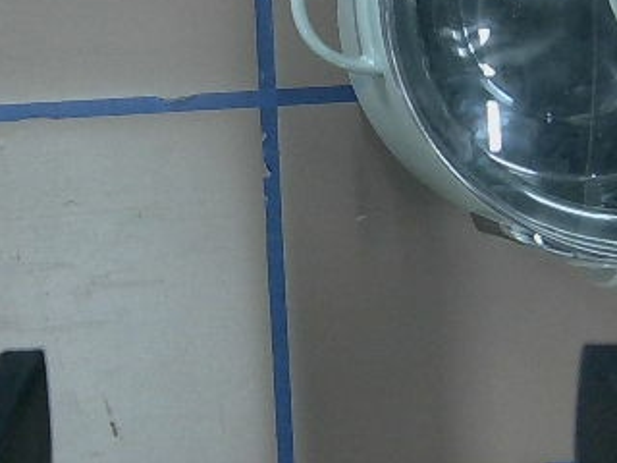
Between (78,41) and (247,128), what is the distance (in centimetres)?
10.9

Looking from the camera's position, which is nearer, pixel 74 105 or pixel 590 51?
pixel 590 51

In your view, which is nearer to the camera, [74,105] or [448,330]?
[74,105]

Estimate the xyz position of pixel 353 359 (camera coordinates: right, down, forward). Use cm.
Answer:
(2.6, 7.6, 54.9)

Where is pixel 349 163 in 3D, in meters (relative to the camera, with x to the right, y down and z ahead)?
(0.024, -0.040, 0.526)

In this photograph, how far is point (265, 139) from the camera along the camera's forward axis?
52.0 cm

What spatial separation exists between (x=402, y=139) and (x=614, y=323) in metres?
0.215

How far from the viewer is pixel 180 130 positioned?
514 mm

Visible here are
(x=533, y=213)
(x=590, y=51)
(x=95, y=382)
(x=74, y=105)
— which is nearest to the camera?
(x=533, y=213)

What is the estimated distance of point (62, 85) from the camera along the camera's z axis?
0.503 meters

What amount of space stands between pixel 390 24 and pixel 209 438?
0.286 m

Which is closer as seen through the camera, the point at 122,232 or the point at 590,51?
the point at 590,51

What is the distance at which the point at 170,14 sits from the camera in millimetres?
501

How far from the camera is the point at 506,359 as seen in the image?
0.557 m

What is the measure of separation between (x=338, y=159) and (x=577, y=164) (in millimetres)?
131

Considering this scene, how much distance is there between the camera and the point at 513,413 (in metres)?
0.564

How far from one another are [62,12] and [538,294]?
32.3 cm

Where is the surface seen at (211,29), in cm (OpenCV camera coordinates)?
(-5.5, -11.5, 50.5)

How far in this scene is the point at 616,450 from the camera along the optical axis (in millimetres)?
137

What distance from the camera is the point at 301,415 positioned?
553 mm

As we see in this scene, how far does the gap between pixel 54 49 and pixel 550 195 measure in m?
0.281

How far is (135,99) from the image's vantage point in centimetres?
50.9

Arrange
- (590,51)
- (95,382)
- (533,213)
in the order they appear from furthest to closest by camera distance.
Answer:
1. (95,382)
2. (590,51)
3. (533,213)
